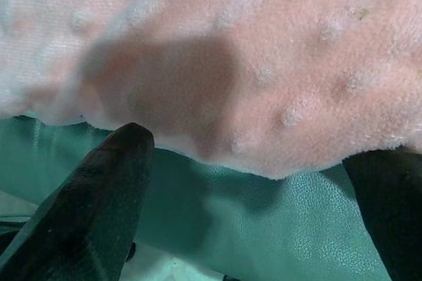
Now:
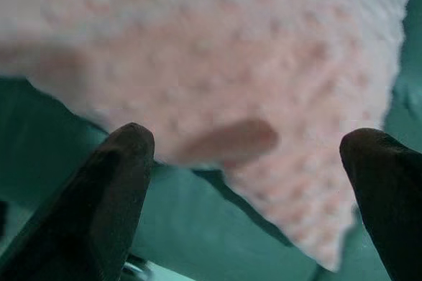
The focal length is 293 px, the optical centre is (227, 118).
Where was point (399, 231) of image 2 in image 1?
on the gripper
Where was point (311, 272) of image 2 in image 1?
out of view
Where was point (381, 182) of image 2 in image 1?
on the gripper
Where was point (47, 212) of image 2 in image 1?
on the gripper
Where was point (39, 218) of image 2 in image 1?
on the gripper
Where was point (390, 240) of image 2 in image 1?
on the gripper
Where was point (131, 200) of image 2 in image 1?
on the gripper
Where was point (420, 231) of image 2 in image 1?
on the gripper
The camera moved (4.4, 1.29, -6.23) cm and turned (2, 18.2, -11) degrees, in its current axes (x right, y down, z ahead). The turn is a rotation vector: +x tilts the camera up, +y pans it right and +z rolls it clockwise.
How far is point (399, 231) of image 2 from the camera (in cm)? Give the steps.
Same point in image 1: it moves with the camera, so can't triangulate
Depth by eye ~ 7.4 cm
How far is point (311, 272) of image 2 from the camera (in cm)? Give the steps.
Same point in image 1: out of view, so can't triangulate
Depth by eye ~ 24.5 cm
